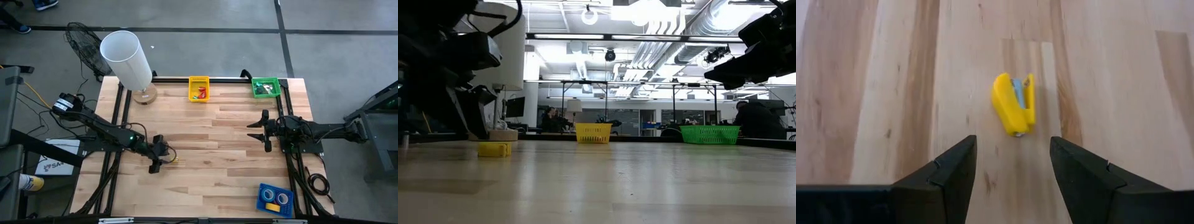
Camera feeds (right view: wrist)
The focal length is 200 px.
**Question:** What is the projected distance from the fingertips to the small yellow stapler at 1013,105 along the approach direction? No need to be exact.
**Answer:** 25 millimetres.

**Question:** Camera frame question: should the TCP go up or down to point at the small yellow stapler at 1013,105?
**Answer:** Up.

